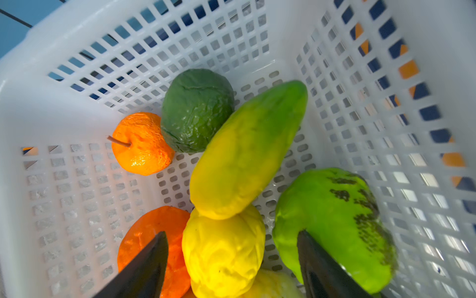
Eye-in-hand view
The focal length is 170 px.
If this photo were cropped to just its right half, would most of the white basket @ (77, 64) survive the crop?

No

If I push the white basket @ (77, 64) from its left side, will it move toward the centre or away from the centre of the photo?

Toward the centre

